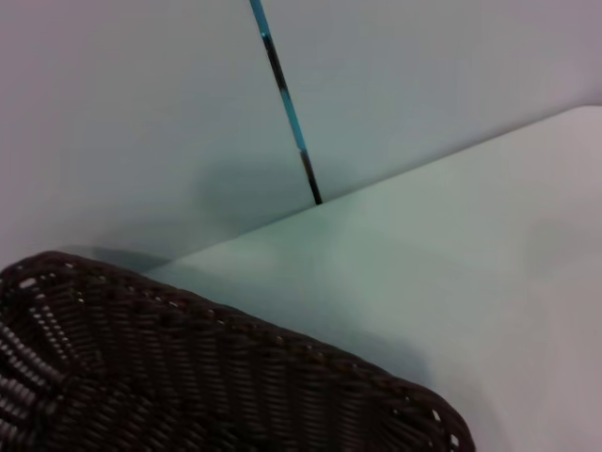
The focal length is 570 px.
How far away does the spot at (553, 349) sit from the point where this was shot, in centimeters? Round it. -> approx. 39cm
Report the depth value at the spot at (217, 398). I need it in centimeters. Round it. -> approx. 43cm
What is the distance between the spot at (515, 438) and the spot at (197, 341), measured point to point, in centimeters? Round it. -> approx. 23cm
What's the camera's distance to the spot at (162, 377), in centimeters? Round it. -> approx. 44cm
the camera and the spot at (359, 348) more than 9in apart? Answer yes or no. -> yes
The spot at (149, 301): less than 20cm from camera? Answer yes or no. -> no
